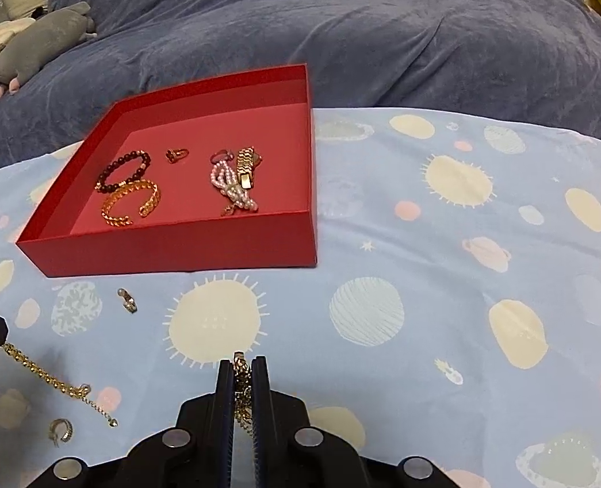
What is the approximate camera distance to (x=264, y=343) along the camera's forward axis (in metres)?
0.202

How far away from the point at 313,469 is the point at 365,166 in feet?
0.870

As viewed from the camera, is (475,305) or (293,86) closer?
(475,305)

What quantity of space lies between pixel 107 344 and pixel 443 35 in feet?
2.726

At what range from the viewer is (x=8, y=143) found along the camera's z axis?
83.9 cm

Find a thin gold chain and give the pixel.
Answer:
[242, 393]

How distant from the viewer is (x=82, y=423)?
169mm

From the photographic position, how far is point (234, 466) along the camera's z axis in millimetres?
154

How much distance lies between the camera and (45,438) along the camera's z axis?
0.159m

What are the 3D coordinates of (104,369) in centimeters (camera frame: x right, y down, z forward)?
(-12.7, 8.2, 19.5)

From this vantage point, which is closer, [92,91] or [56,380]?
[56,380]

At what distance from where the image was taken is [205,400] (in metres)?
0.088

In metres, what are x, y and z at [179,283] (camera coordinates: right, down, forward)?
(-0.084, 0.027, 0.236)

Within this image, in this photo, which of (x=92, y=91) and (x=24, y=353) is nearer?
(x=24, y=353)

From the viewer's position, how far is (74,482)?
0.162ft

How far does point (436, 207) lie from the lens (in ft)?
0.860

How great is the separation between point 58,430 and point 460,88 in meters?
0.869

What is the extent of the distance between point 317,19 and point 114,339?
2.493 ft
